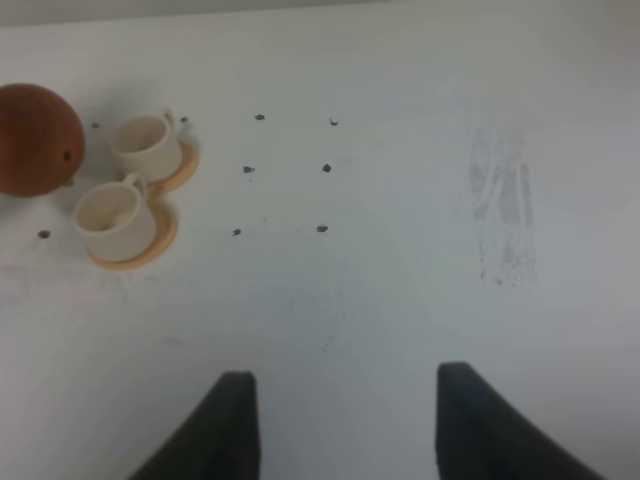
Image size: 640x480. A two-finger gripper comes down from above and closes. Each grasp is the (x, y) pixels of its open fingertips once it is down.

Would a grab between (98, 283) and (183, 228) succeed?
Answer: No

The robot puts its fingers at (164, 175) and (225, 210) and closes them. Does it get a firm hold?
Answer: No

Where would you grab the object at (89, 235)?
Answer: [[85, 260], [156, 188]]

